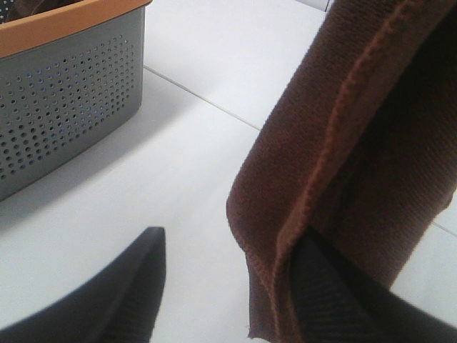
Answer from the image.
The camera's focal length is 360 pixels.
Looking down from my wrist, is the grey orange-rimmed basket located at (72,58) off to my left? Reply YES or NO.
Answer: YES
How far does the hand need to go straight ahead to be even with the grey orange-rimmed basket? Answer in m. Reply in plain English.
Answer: Still 0.286 metres.
